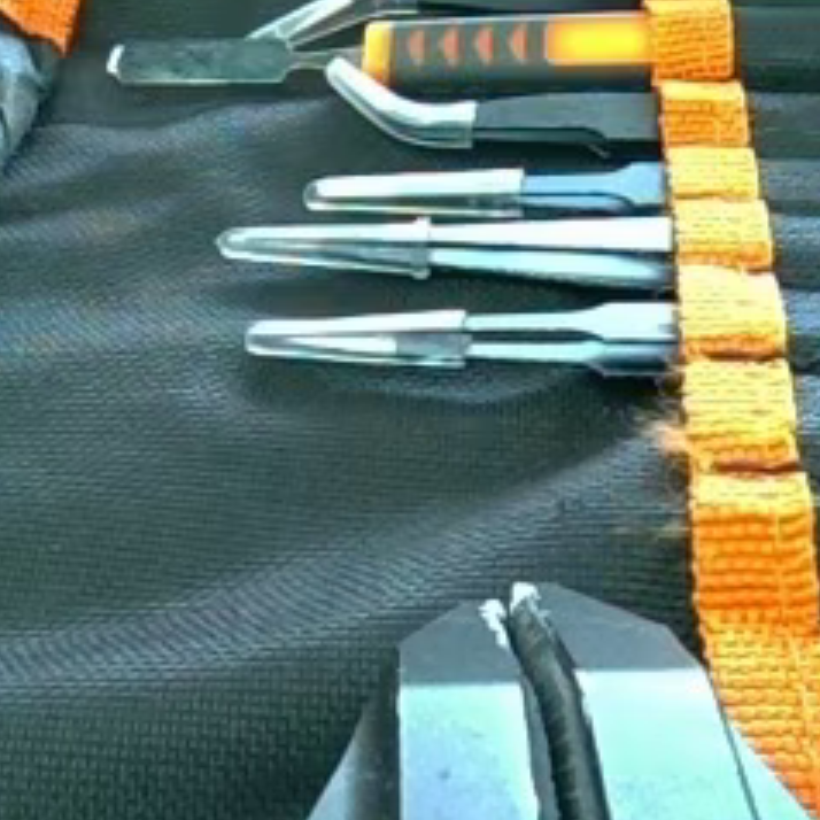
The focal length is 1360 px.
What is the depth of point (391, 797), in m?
0.074
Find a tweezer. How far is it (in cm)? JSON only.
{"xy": [625, 339], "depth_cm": 14.1}
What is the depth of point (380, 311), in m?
0.154
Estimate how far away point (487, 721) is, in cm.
7.9
